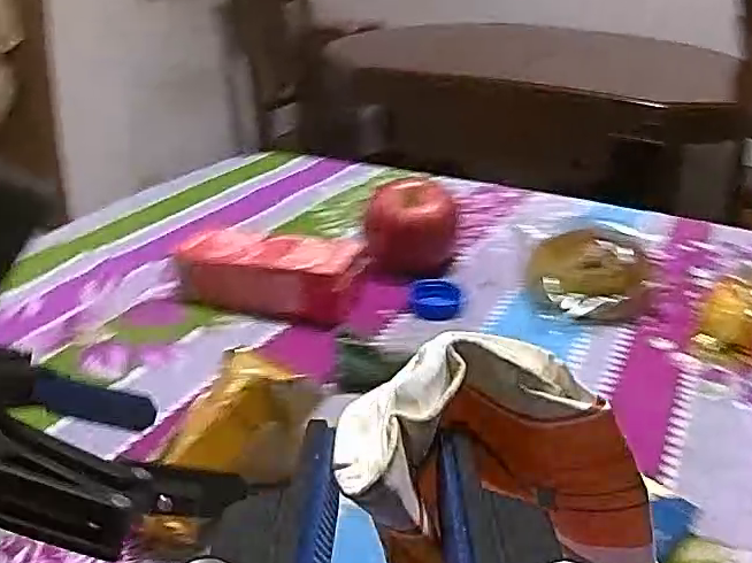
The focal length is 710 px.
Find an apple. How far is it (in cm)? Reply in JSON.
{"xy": [409, 229], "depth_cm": 51.9}
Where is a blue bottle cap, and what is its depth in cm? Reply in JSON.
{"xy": [435, 295], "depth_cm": 50.4}
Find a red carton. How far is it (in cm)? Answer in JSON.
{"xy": [230, 270], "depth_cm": 47.7}
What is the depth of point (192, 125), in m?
2.11
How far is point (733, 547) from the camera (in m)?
0.27
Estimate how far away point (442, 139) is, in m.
1.49
